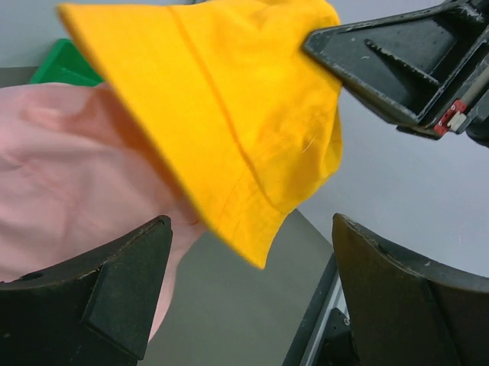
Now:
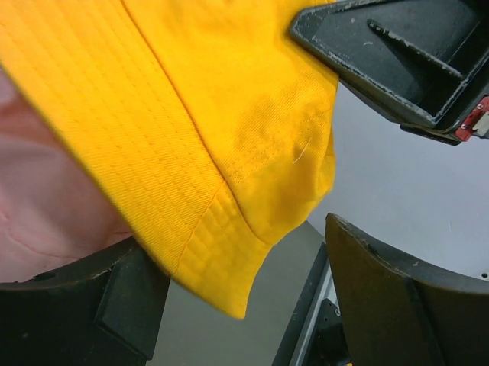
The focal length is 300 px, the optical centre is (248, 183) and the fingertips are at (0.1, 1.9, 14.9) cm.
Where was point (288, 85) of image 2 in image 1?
[300, 91]
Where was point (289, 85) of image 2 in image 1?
[301, 91]
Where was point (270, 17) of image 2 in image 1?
[289, 37]
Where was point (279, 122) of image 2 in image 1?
[291, 120]
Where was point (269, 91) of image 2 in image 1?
[284, 97]
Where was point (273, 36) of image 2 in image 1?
[291, 52]
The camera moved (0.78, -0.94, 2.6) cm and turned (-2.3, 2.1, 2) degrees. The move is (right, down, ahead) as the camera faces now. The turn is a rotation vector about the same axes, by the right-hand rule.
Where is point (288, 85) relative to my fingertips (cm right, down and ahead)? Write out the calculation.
Match in image 1: (300, 91)
Lens distortion: small
Corrected for the turn = (300, 91) rotated by (2.3, -2.1, -2) degrees = (286, 77)
Shift in y = 77 - 85 = -8 px, too small to triangulate
Estimated depth ~ 13.5 cm
Right of the camera = (x - centre x) * depth / focal length = (288 - 248) * 13.5 / 300 = 1.8 cm
Down from the camera = (y - centre y) * depth / focal length = (85 - 183) * 13.5 / 300 = -4.4 cm
From the fingertips = (right, down, depth) - fingertips = (1.8, -4.4, 13.5) - (0.1, 1.9, 14.9) = (1.7, -6.3, -1.4) cm
If I closed now, would that point be between the fingertips? no
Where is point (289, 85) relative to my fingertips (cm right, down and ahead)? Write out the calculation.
Match in image 1: (301, 91)
Lens distortion: small
Corrected for the turn = (301, 91) rotated by (2.3, -2.1, -2) degrees = (287, 77)
Shift in y = 77 - 85 = -8 px, too small to triangulate
Estimated depth ~ 13.5 cm
Right of the camera = (x - centre x) * depth / focal length = (289 - 248) * 13.5 / 300 = 1.8 cm
Down from the camera = (y - centre y) * depth / focal length = (85 - 183) * 13.5 / 300 = -4.4 cm
From the fingertips = (right, down, depth) - fingertips = (1.8, -4.4, 13.5) - (0.1, 1.9, 14.9) = (1.7, -6.3, -1.4) cm
If I closed now, would that point be between the fingertips? no
